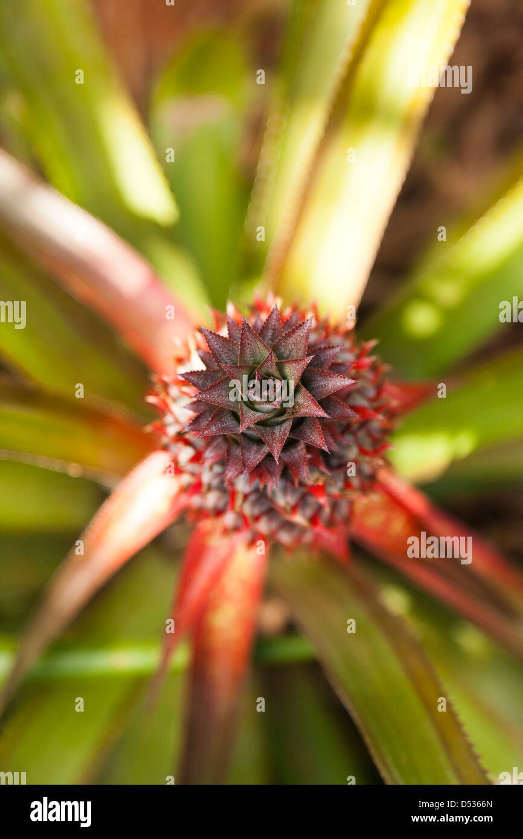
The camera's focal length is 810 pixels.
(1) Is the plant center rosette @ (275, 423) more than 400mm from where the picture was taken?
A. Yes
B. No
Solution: B
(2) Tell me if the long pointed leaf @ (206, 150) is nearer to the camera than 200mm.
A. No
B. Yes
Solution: A
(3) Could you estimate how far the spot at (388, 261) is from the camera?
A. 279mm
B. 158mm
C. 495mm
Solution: C
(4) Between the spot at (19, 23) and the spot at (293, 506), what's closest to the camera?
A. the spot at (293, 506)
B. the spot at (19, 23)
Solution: A
